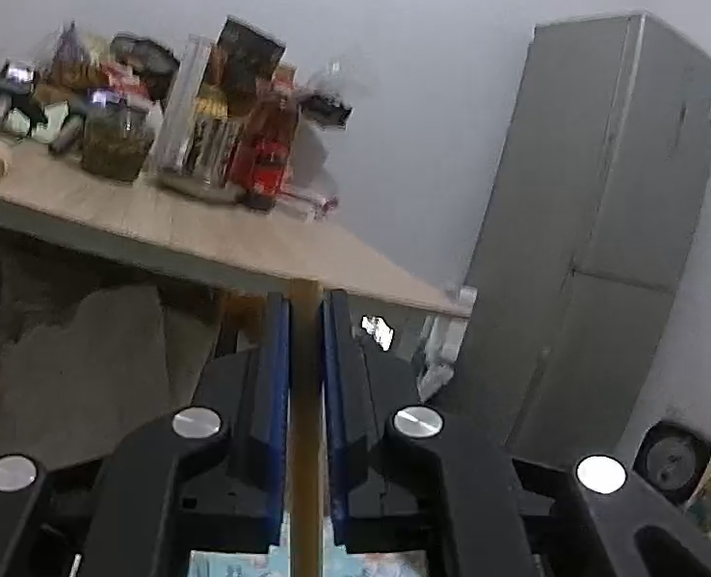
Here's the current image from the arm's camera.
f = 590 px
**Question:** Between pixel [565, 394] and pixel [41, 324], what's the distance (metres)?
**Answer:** About 1.647 m apart.

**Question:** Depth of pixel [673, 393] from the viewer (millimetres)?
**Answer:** 2089 mm from the camera.

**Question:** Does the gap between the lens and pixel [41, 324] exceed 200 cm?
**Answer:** nope

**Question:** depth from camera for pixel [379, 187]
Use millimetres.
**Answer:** I'd say 2201 mm.

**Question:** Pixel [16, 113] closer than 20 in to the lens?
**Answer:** nope

